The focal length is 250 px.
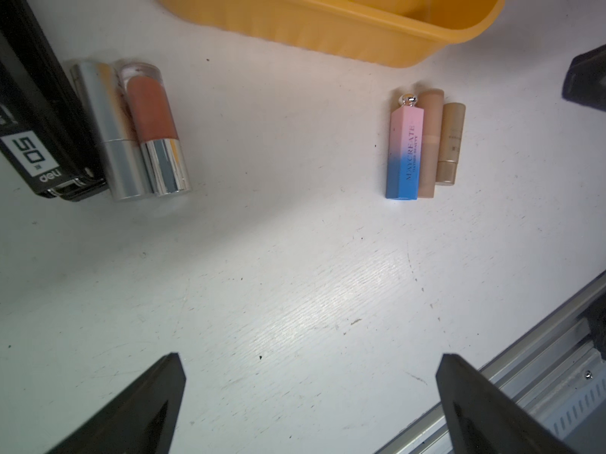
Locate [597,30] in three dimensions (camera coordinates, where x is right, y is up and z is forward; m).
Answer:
(0.324, 0.202, 0.256)

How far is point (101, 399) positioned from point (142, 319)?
0.056m

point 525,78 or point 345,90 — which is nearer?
point 345,90

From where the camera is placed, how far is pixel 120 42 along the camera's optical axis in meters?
0.172

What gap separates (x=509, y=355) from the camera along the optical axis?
0.261 meters

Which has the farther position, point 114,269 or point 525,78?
point 525,78

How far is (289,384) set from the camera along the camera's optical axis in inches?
8.38

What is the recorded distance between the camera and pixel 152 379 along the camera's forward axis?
8.2cm

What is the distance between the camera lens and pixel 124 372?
187 millimetres

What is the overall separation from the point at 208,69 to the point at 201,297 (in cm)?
15.4

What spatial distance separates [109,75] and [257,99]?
8.8 centimetres

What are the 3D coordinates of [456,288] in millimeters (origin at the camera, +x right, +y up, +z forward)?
(151, -57, 241)

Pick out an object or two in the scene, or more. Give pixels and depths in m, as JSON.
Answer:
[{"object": "black stapler", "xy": [19, 118], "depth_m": 0.132}, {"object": "silver lipstick", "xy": [109, 130], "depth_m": 0.158}, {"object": "pink-blue lipstick", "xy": [404, 153], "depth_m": 0.198}]

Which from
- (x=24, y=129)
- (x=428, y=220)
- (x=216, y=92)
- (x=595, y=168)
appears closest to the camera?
(x=24, y=129)

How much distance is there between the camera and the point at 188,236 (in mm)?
189

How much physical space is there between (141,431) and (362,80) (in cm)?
23.3

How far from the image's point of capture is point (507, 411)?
6.5 cm

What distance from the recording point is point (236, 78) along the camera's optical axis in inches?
7.38
